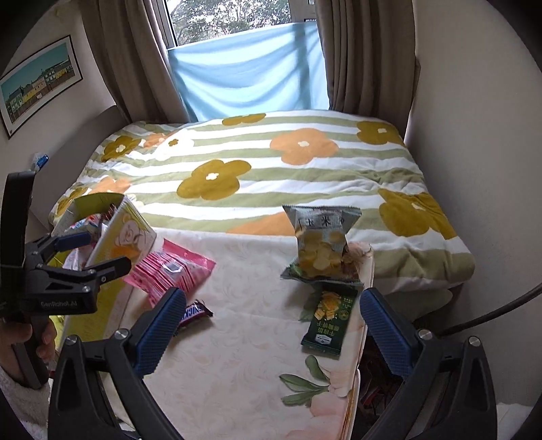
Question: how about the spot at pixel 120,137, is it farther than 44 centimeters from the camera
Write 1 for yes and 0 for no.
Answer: 1

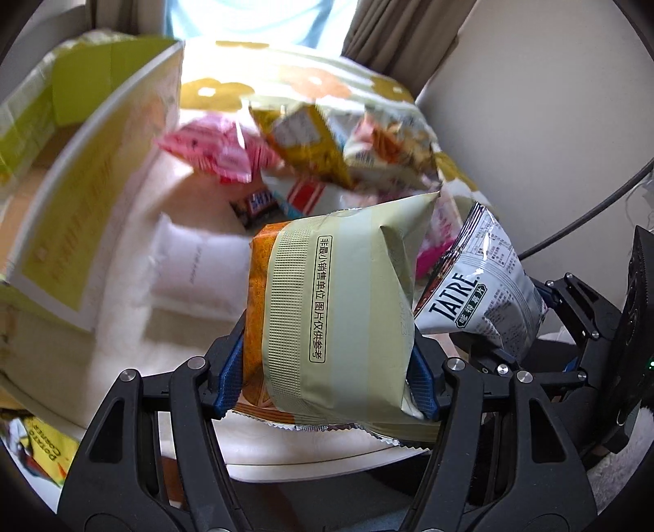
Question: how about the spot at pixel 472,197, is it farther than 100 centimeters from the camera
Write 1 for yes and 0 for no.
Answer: 0

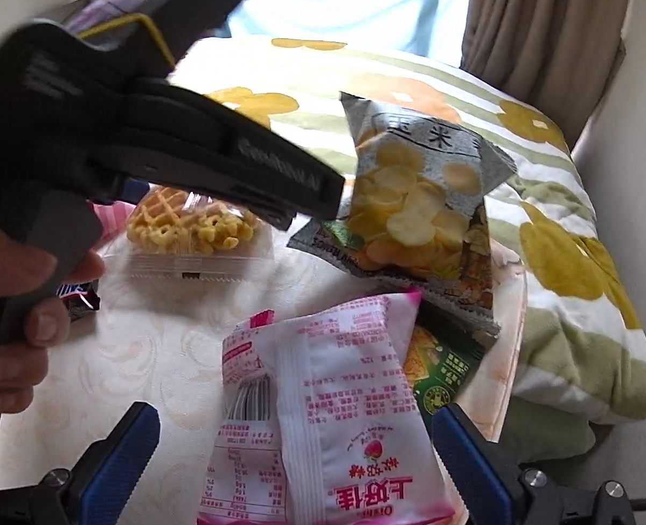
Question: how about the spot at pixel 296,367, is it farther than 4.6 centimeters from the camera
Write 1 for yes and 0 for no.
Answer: 1

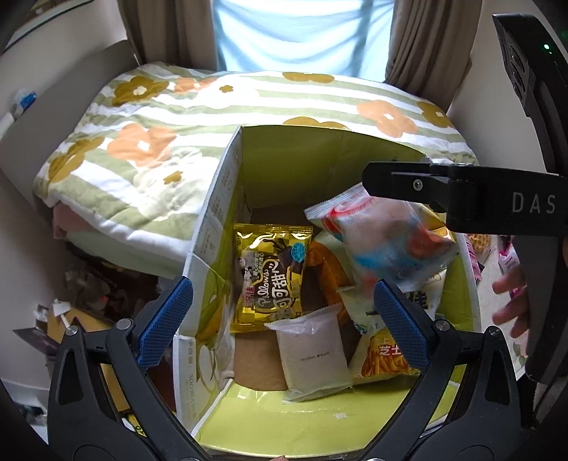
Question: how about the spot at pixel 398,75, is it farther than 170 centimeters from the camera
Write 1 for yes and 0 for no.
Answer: 0

